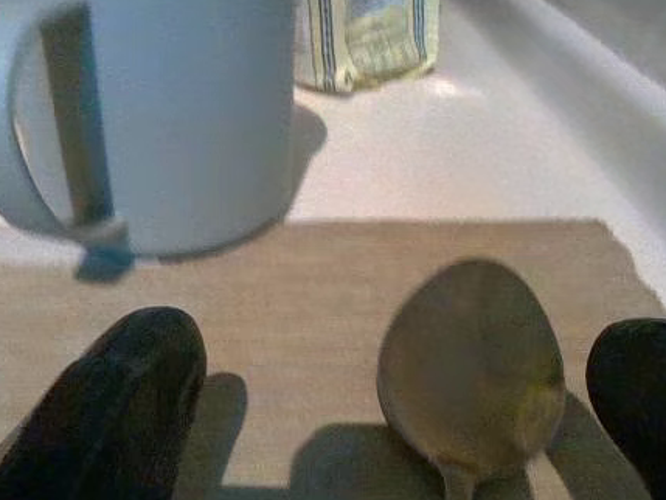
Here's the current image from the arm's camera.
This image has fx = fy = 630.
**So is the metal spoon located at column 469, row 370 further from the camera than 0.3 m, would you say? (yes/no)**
No

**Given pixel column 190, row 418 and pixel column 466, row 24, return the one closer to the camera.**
Pixel column 190, row 418

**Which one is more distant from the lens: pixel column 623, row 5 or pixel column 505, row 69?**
Pixel column 505, row 69

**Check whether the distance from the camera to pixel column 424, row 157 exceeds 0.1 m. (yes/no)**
Yes

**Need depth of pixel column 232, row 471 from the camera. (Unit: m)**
0.121 m

